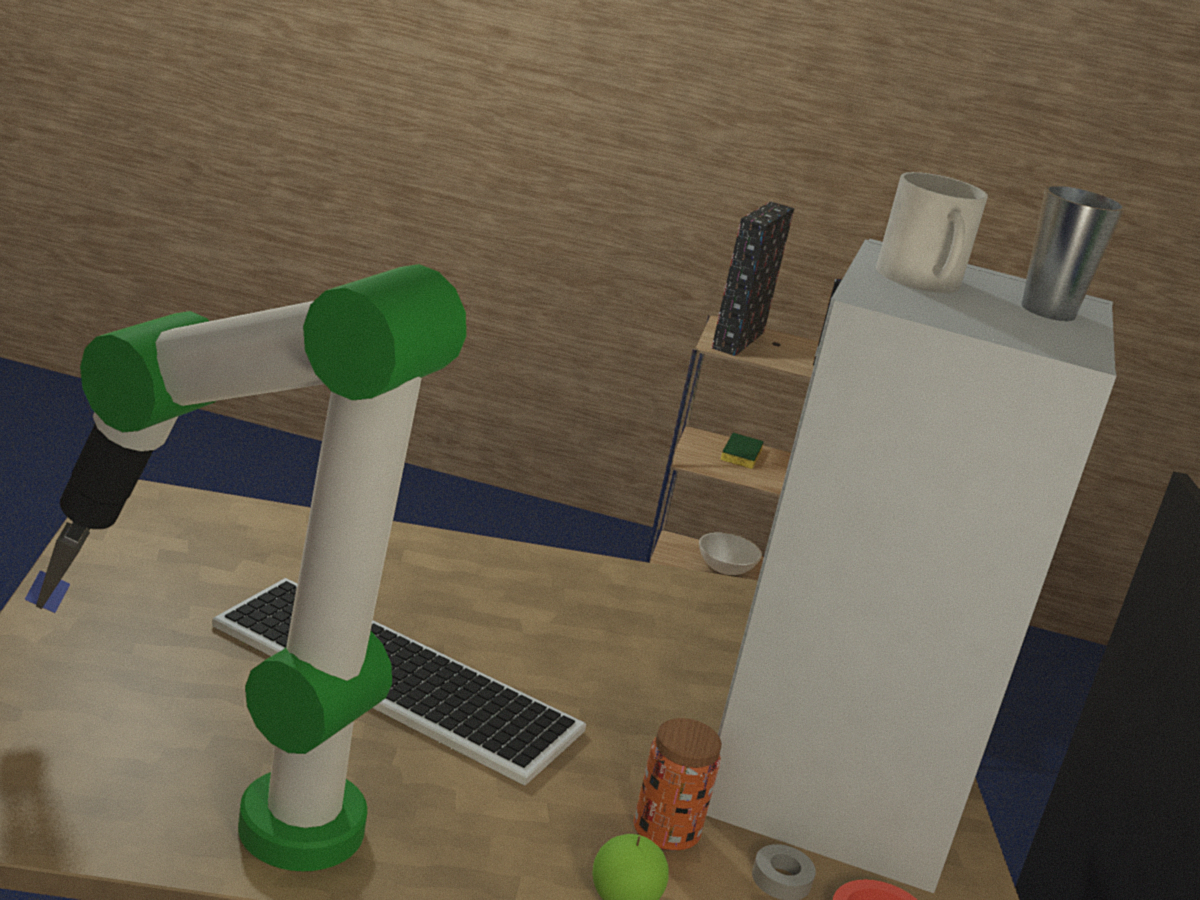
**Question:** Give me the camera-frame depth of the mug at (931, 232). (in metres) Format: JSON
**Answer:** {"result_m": 1.43}

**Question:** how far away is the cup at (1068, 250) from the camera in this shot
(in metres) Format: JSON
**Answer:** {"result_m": 1.41}

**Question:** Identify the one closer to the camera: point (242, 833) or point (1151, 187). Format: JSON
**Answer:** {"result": "point (242, 833)"}

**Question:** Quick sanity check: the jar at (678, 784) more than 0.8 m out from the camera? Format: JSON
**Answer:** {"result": true}

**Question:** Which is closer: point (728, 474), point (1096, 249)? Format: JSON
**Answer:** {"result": "point (1096, 249)"}

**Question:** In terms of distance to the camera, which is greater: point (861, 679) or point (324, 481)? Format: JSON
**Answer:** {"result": "point (861, 679)"}

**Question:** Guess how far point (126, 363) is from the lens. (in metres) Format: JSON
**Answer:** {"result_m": 1.36}

